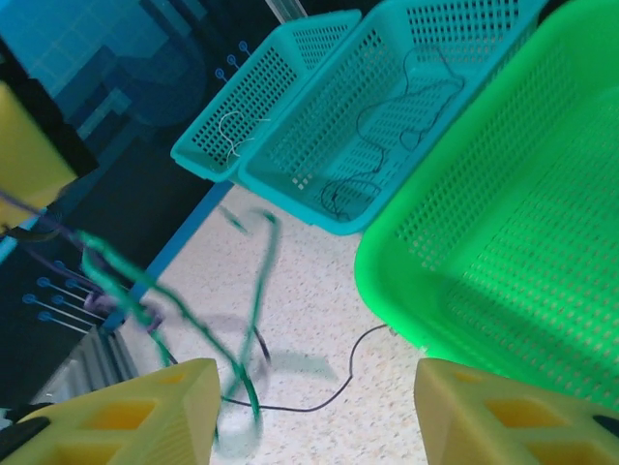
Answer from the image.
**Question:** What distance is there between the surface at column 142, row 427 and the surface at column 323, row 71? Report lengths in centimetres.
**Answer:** About 54.5 centimeters

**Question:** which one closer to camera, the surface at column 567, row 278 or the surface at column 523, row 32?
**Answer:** The surface at column 567, row 278

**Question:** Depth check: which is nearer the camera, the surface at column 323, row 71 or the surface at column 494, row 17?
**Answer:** The surface at column 494, row 17

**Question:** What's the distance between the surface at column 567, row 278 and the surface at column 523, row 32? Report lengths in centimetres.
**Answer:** About 23.6 centimeters

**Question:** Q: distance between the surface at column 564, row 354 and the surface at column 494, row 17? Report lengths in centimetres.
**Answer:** About 38.5 centimeters

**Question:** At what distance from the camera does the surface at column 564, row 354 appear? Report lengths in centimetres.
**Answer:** About 28.5 centimeters

